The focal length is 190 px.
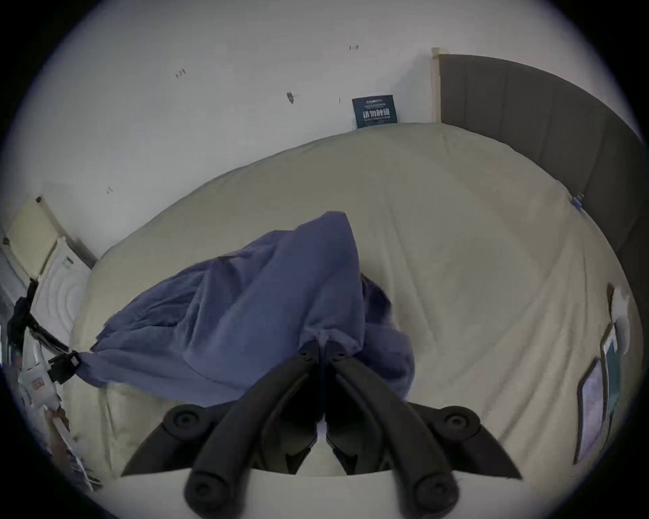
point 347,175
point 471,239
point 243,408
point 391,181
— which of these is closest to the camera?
point 243,408

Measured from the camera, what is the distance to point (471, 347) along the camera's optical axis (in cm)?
13.8

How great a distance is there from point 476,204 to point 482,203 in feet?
0.05

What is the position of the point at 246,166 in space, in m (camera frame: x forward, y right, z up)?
(0.600, -0.278, 0.334)

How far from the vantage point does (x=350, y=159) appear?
41.9cm

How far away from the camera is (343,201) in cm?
31.6

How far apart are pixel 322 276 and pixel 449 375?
0.490 feet

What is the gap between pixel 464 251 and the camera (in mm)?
200

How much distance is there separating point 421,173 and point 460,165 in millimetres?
106

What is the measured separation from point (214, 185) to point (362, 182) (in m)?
0.52

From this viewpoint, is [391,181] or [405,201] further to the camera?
[391,181]

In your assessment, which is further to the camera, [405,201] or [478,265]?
[405,201]

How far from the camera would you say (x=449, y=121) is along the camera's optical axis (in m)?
0.50

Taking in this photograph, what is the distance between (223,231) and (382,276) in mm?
312

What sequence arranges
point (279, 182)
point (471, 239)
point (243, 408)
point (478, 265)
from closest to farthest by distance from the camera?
point (243, 408), point (478, 265), point (471, 239), point (279, 182)

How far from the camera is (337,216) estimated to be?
149 mm

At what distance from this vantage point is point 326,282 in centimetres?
13.2

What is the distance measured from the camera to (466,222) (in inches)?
8.83

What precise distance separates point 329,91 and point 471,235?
0.68 m

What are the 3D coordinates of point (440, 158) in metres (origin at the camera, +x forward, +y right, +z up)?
(0.341, 0.259, 0.226)

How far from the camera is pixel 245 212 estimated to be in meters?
0.38

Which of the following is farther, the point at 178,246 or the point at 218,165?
the point at 218,165

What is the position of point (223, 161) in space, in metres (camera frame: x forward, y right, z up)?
(0.623, -0.397, 0.385)
